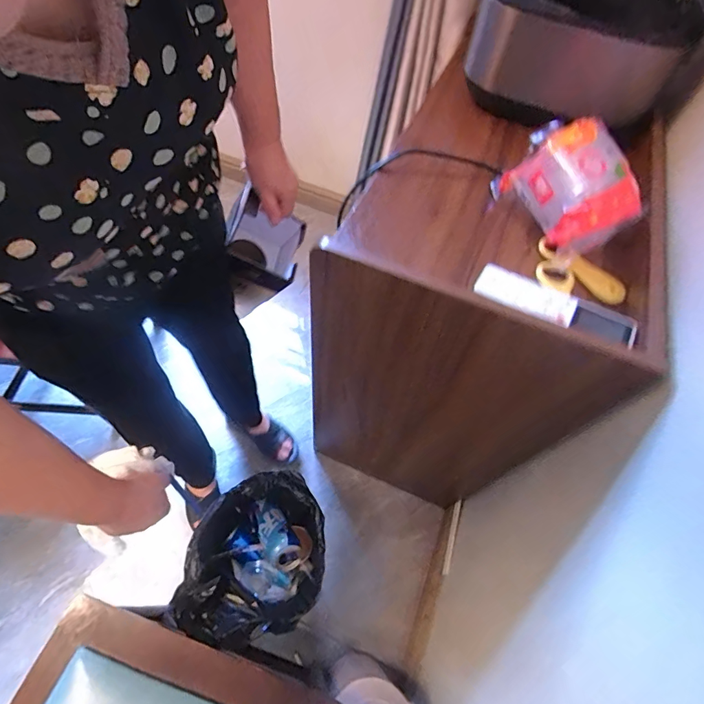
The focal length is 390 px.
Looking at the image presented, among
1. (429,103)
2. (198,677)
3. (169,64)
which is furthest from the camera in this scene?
(429,103)

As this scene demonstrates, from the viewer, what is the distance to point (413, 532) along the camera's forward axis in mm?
1052

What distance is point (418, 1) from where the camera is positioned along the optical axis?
2.868 ft

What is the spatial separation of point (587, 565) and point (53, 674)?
914 millimetres

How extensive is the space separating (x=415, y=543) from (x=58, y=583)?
0.859 metres

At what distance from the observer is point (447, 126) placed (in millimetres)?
699

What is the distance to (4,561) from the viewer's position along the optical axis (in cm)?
93.5

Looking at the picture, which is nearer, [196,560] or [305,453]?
[196,560]

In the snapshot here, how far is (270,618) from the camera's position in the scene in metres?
0.696

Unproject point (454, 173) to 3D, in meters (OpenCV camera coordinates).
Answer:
(0.161, -0.280, 0.621)

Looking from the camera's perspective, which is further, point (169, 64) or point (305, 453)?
point (305, 453)

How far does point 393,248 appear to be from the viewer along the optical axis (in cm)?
51.6

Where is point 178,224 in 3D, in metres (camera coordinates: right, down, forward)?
(-0.207, -0.153, 0.471)

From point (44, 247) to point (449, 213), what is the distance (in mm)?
501

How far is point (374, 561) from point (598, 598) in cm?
51.1

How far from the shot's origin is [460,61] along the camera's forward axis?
70.6 centimetres

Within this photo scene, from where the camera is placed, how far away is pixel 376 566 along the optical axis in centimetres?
104.6

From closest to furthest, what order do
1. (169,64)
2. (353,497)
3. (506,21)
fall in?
(169,64) → (506,21) → (353,497)

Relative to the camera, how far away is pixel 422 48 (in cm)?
92.1

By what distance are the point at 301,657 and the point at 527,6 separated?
4.244 ft

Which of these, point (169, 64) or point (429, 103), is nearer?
point (169, 64)

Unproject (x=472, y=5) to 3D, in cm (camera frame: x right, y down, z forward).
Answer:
(25.1, -72.5, 82.5)

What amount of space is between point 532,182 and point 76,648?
869 millimetres
